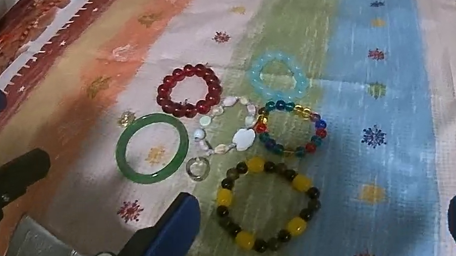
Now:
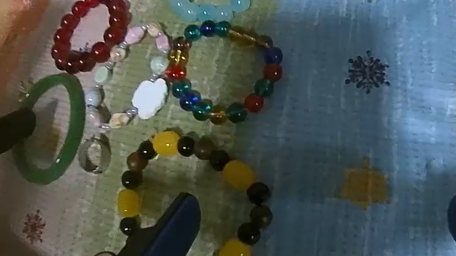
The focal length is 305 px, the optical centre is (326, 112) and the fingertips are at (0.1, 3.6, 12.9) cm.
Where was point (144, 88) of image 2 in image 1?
[241, 133]
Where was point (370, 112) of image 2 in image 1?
[375, 158]
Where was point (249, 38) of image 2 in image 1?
[306, 113]
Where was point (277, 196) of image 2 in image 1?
[323, 196]
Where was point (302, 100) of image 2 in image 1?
[337, 149]
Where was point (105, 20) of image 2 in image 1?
[202, 86]
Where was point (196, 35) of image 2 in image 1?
[272, 108]
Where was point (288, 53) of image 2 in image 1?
[329, 124]
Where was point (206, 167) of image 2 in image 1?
[281, 178]
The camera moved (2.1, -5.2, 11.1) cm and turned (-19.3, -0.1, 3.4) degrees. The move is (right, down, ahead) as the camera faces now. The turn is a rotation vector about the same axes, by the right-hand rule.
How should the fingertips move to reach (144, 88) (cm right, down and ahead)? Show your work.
Match in image 1: (241, 133)
Lens distortion: too large to triangulate
Estimated depth ≈ 14.1 cm
Right of the camera ≈ -9.7 cm
Down from the camera ≈ -1.3 cm
Offset = (right, down, depth) - fingertips = (-9.7, -1.3, 14.1) - (0.1, 3.6, 12.9) = (-9.8, -4.9, 1.2) cm
Is that point where the fingertips would close? no
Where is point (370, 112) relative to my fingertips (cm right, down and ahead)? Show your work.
Match in image 1: (375, 158)
Lens distortion: small
Corrected for the turn = (375, 158) rotated by (19.3, 0.1, -3.4) degrees = (376, 51)
Shift in y = 51 - 112 = -61 px
Pixels from centre = 51 - 112 = -61 px
Depth = (focal length × move down - pixels from centre × move ahead) / shift = (305 × (-5.2) - (-61) × 11.1) / (-61) = (-1586 - (-677.1)) / (-61) = -908.9 / (-61) = 14.9 cm
Right of the camera = (x - centre x) × depth / focal length = (370 - 326) × 14.9 / 305 = 2.1 cm
Down from the camera = (y - centre y) × depth / focal length = (112 - 112) × 14.9 / 305 = 0.0 cm
Offset = (right, down, depth) - fingertips = (2.1, 0.0, 14.9) - (0.1, 3.6, 12.9) = (2.0, -3.6, 2.0) cm
Is that point where the fingertips would close? no
